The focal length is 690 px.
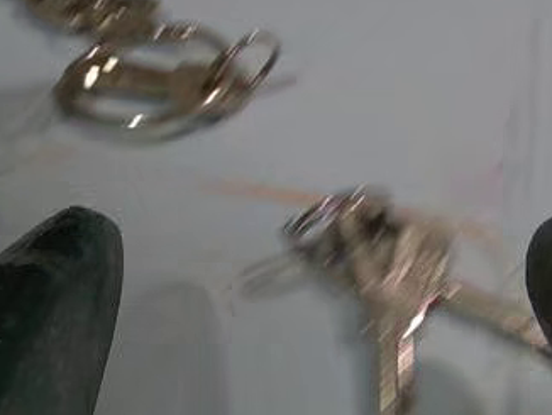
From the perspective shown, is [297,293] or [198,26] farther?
[198,26]

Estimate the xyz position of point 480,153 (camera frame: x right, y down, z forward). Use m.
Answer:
(0.047, -0.013, 0.157)

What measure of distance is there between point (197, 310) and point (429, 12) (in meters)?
0.125

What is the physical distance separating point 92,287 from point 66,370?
1.3cm

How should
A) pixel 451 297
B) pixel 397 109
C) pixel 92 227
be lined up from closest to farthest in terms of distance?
1. pixel 92 227
2. pixel 451 297
3. pixel 397 109

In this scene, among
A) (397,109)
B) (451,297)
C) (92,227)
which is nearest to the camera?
(92,227)

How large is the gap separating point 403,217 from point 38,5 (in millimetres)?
110

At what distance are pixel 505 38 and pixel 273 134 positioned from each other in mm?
85

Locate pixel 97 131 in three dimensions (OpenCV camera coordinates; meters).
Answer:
(-0.041, -0.017, 0.155)

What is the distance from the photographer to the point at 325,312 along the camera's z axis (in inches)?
4.99

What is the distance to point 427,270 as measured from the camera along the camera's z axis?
13.3 cm

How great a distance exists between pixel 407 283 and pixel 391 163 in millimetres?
33

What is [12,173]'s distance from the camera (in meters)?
0.144

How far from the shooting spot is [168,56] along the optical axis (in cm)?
17.2

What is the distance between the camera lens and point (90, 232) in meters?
0.094

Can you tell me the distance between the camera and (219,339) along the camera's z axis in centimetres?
12.2

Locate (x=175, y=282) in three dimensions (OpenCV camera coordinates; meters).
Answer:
(-0.019, 0.014, 0.130)

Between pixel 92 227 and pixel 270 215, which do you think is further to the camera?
pixel 270 215

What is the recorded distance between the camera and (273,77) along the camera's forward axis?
0.558 ft

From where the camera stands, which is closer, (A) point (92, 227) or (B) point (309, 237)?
(A) point (92, 227)

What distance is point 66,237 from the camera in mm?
90

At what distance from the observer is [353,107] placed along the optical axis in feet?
0.541

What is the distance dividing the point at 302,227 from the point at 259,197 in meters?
0.012
